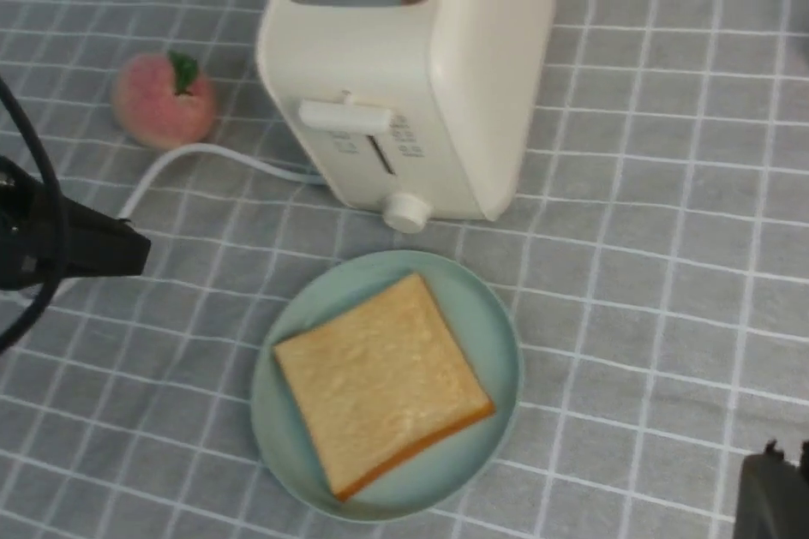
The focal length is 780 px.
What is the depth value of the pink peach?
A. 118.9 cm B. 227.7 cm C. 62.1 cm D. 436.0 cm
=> C
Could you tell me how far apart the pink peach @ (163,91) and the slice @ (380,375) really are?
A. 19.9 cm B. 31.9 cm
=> B
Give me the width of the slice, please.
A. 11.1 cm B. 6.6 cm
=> A
